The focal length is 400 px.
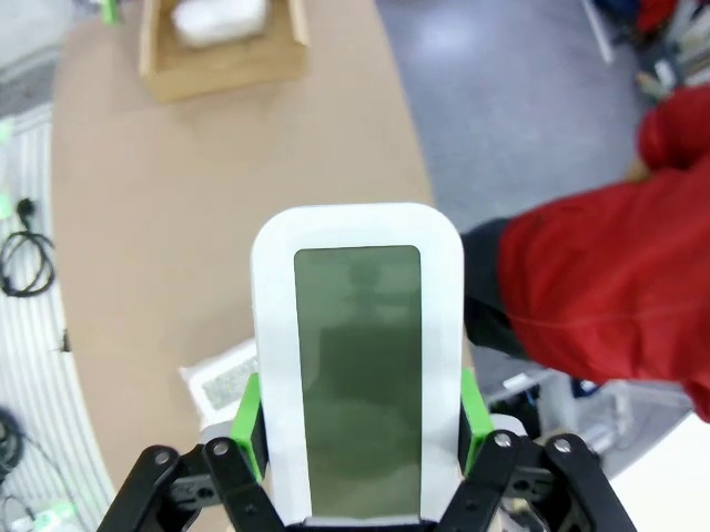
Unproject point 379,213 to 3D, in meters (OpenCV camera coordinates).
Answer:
(0.007, -0.017, 0.112)

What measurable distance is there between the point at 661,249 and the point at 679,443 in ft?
2.106

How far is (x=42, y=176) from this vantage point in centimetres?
62.8

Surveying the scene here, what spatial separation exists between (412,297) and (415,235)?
1.7cm

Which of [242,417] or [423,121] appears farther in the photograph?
[423,121]

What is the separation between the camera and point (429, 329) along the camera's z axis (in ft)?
0.371

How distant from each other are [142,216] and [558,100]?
1996mm

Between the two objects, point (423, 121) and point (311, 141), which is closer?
point (311, 141)

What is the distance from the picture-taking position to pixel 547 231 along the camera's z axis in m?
0.632

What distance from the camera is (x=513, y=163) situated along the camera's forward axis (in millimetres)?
1674

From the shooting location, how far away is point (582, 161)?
174.7 cm

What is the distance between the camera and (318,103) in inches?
23.24

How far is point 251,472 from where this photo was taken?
9.1 centimetres

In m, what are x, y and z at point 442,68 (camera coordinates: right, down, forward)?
(0.390, -0.943, 1.646)

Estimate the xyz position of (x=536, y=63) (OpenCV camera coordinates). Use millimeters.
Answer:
(937, -1102, 1757)

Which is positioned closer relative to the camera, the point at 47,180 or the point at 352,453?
the point at 352,453

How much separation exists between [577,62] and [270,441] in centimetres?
246.9

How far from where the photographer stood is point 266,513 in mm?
77

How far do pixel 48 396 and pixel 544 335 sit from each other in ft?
3.067

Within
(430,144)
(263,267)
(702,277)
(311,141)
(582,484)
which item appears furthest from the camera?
(430,144)

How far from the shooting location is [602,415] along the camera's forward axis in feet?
5.244

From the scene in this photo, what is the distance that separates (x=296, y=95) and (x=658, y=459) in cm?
104.8

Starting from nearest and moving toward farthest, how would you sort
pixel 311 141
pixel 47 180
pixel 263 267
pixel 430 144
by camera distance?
pixel 263 267, pixel 311 141, pixel 47 180, pixel 430 144
